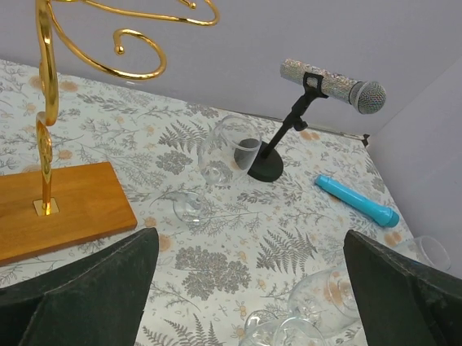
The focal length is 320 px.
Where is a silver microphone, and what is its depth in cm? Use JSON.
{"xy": [364, 95], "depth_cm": 48.2}
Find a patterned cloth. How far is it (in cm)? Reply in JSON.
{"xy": [269, 235], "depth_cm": 61.9}
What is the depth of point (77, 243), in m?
0.432
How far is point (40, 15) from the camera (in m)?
0.239
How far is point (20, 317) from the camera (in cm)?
6.3
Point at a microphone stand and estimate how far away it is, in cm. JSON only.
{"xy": [266, 168], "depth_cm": 70.1}
